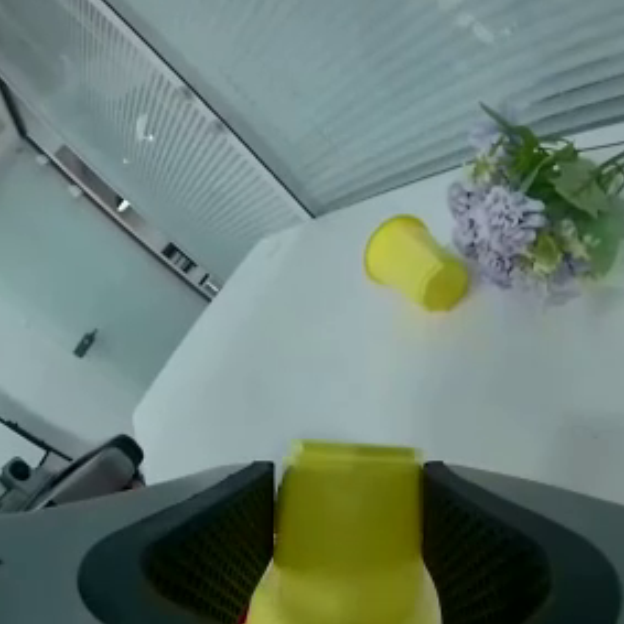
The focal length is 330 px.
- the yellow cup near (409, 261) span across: 51 millimeters
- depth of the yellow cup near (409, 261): 277 millimeters
